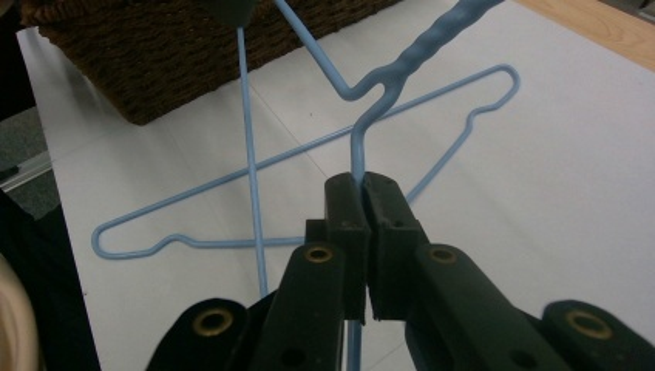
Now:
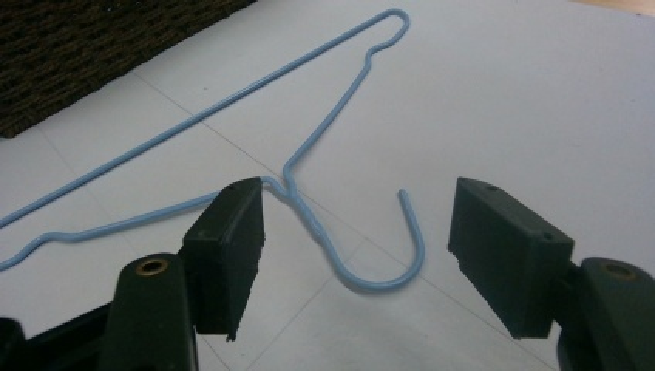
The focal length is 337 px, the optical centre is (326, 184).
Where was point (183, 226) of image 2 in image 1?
[283, 256]
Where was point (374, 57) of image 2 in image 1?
[476, 120]
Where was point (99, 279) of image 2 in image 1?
[216, 287]
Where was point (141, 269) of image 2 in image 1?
on the gripper
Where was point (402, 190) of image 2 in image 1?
hidden
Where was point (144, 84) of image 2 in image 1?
[255, 94]
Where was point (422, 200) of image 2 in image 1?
hidden
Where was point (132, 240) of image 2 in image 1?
[242, 259]
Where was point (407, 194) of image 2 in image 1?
hidden
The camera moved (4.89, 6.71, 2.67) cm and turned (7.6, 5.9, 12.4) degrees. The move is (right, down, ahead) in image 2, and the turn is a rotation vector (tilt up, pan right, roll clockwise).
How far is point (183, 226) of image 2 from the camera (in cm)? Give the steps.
Match in image 1: (283, 256)
Lens distortion: small
With the camera's turn undone = (283, 256) rotated by (-7.6, -5.9, -12.4) degrees = (267, 318)
Parallax in y = 318 - 226 = 92 px
Pixels from centre = 318 - 184 = 134 px
Depth = (focal length * move down - pixels from centre * move ahead) / parallax = (337 * 6.71 - 134 * 2.67) / 92 = (2261.27 - 357.78) / 92 = 1903.49 / 92 = 20.7 cm
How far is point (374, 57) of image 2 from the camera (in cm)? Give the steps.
Match in image 1: (476, 120)
Lens distortion: small
With the camera's turn undone = (476, 120) rotated by (-7.6, -5.9, -12.4) degrees = (422, 141)
Parallax in y = 141 - 57 = 84 px
Pixels from centre = 141 - 184 = -43 px
Depth = (focal length * move down - pixels from centre * move ahead) / parallax = (337 * 6.71 - (-43) * 2.67) / 84 = (2261.27 - (-114.81)) / 84 = 2376.08 / 84 = 28.3 cm
